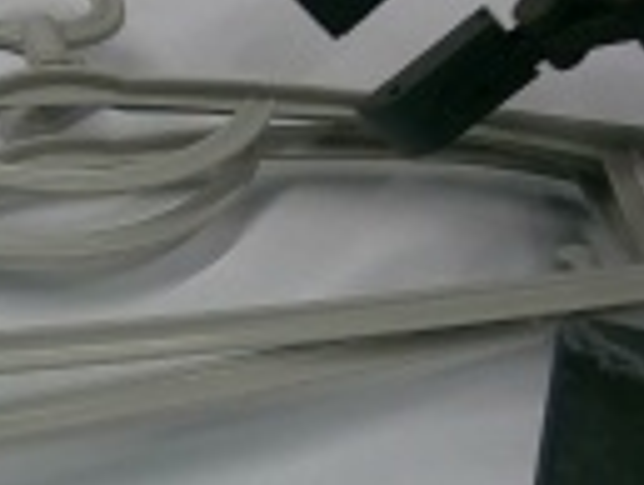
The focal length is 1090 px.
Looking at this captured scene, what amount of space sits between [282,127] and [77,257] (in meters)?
0.080

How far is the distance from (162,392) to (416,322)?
0.068 metres

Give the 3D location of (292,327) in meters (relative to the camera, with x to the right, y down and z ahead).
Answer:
(-0.008, 0.020, 0.263)

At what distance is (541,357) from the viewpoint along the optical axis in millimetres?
310

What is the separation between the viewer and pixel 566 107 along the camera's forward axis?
1.354 feet

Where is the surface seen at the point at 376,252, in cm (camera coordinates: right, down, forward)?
(1.4, 0.3, 32.7)

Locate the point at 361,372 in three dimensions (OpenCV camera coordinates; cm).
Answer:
(0.9, 3.3, 28.0)

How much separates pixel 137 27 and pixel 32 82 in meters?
0.094

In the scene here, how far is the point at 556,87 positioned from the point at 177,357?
21.7 cm

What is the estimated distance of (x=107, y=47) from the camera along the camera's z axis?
38.0cm

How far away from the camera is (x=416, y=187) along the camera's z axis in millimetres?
359

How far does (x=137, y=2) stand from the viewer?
409 millimetres

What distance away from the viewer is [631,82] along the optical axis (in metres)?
0.436

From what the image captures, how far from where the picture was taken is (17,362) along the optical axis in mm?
232

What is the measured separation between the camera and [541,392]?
299mm

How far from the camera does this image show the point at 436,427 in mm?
279

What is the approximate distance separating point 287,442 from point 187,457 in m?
0.026

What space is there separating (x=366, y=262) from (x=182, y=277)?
5.6 centimetres
